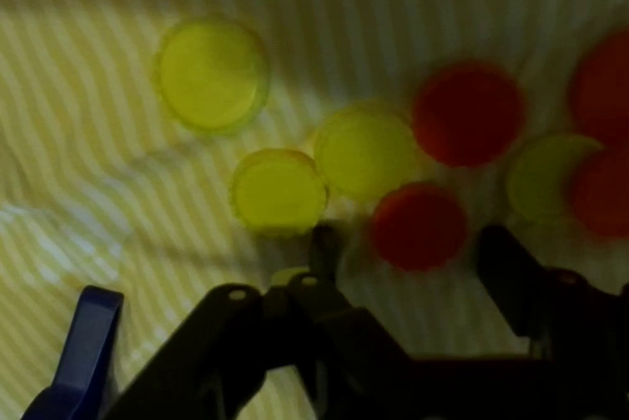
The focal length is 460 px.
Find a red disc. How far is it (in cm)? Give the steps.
Position in the image: (417, 231)
Edge pixels: (375, 249), (460, 206)
Size in pixels = sqrt((460 - 375)**2 + (249 - 206)**2) = 95 px
Physical size ~ 3.0 cm
Depth = focal length * physical size / size in pixels = 460 * 3.0 / 95 = 14.5 cm
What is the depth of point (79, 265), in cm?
16.6
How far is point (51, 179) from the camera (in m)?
0.151
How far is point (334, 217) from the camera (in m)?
0.151
